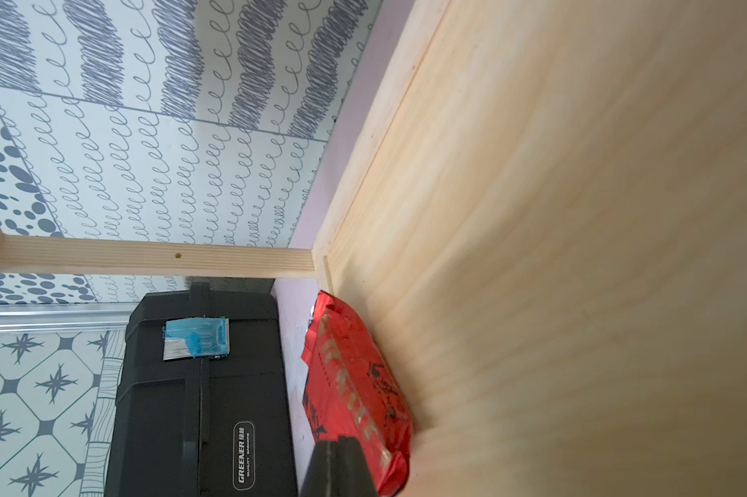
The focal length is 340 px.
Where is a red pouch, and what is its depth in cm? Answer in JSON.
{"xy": [352, 399], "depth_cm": 13.5}
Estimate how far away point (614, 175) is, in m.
0.072
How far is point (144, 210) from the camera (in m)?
0.396
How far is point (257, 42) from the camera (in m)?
0.261
